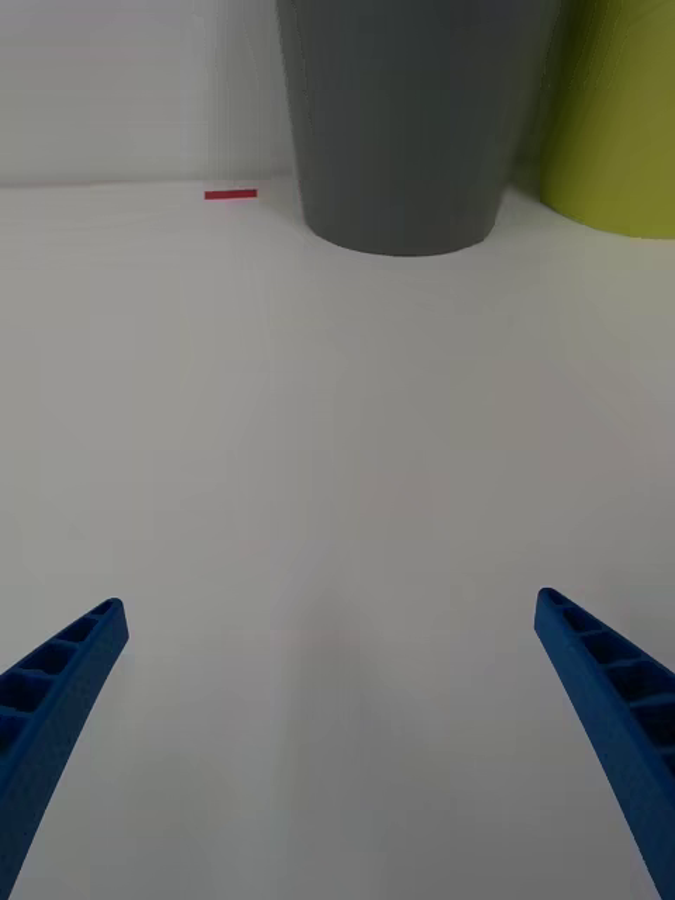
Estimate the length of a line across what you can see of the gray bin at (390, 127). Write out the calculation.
Actual size: about 15.3 cm
Opposite edges: (293, 127), (521, 127)
Size in pixels = 521 - 293 = 228 px
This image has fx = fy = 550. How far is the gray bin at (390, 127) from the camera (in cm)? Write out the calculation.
Distance = focal length * actual size / size in pixels = 550 * 15.3 / 228 = 36.9 cm
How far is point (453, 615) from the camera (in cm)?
19.7
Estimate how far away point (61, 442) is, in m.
0.259
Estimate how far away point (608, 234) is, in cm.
42.9
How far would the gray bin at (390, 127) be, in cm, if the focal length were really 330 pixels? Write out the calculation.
Distance = focal length * actual size / size in pixels = 330 * 15.3 / 228 = 22.1 cm
